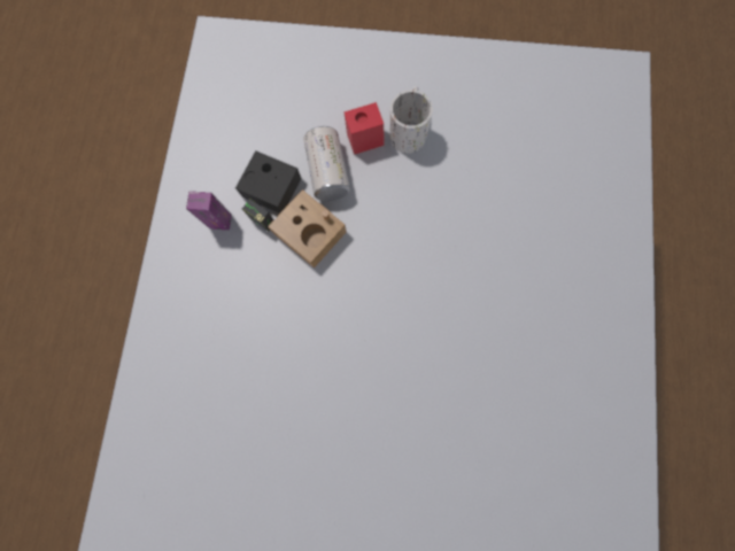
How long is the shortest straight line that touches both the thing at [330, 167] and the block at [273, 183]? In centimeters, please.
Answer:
1.8
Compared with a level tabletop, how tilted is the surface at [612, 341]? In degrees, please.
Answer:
0
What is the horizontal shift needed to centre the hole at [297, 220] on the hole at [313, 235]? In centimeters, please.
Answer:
4.1
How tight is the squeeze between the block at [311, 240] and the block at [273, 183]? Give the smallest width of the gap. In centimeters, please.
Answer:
1.2
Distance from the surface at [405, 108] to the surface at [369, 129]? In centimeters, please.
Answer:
9.3
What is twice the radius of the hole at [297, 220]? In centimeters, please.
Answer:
1.8
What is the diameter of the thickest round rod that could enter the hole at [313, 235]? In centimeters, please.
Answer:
4.6
